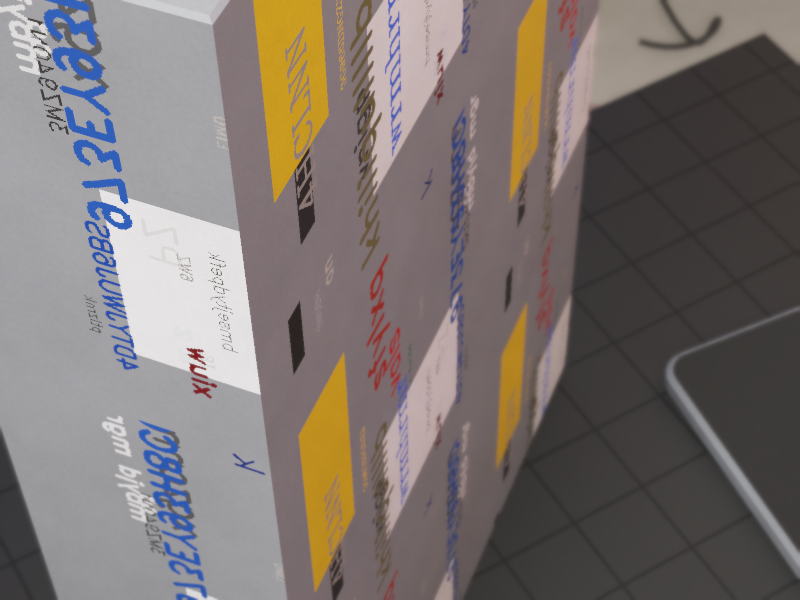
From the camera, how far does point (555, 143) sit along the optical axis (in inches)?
18.50

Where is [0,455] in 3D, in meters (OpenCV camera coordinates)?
(-0.134, 0.052, 0.578)

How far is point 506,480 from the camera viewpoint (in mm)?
552

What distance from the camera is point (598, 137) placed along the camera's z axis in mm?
669

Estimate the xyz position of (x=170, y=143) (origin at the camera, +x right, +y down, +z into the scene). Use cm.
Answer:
(-3.3, -2.3, 25.1)

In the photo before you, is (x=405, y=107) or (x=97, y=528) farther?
(x=97, y=528)

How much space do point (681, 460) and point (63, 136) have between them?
353 mm

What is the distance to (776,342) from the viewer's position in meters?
0.592

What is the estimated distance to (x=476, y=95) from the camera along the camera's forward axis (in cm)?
37.3

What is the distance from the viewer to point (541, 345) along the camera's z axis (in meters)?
0.542

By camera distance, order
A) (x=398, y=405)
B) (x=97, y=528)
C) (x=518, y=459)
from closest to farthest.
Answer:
1. (x=97, y=528)
2. (x=398, y=405)
3. (x=518, y=459)

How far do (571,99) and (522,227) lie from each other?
1.60 inches

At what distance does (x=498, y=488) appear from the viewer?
1.780 ft

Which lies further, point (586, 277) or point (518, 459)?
point (586, 277)

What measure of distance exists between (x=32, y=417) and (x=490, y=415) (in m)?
0.191

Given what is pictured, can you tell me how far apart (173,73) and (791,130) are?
0.470 m

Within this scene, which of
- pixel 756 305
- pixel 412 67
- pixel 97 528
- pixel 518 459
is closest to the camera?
pixel 412 67

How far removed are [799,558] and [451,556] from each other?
0.382 feet

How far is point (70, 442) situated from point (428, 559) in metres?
0.161

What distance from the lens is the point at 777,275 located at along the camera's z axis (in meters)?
0.623

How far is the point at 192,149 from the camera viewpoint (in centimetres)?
25.0

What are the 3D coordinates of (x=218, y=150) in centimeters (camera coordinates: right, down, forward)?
(-2.6, -2.2, 24.8)

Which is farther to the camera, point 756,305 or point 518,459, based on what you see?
point 756,305
